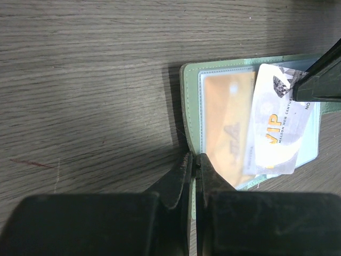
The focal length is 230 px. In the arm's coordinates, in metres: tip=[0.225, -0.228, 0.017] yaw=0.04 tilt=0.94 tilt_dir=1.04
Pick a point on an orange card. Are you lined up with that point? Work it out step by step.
Orange card: at (226, 122)
Where the gripper would land, going straight down: (188, 155)
Gap right in the image ≈ 0.024 m
Gap up in the image ≈ 0.021 m
Image right, in the arm's axes = (cos(yaw), sin(yaw)) = (cos(0.04), sin(0.04)) = (0.999, 0.040)
Image up, in the arm's axes = (-sin(yaw), cos(yaw)) = (-0.040, 0.999)
Move = gap right × image right + gap up × image up = 0.024 × (0.999, 0.040) + 0.021 × (-0.040, 0.999) = (0.023, 0.022) m
Target = tip + move = (0.225, -0.228) + (0.023, 0.022) = (0.248, -0.206) m
Length of the move = √(0.023² + 0.022²) = 0.032 m
Lined up (within 0.02 m)? 0.032 ≥ 0.02, so no
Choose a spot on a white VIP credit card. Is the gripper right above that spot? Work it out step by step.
White VIP credit card: at (277, 128)
Where the gripper would land, going straight down: (188, 155)
Gap right in the image ≈ 0.072 m
Gap up in the image ≈ 0.015 m
Image right, in the arm's axes = (cos(yaw), sin(yaw)) = (cos(0.04), sin(0.04)) = (0.999, 0.040)
Image up, in the arm's axes = (-sin(yaw), cos(yaw)) = (-0.040, 0.999)
Move = gap right × image right + gap up × image up = 0.072 × (0.999, 0.040) + 0.015 × (-0.040, 0.999) = (0.071, 0.018) m
Target = tip + move = (0.225, -0.228) + (0.071, 0.018) = (0.296, -0.210) m
Length of the move = √(0.071² + 0.018²) = 0.073 m
Lined up (within 0.02 m)? 0.073 ≥ 0.02, so no
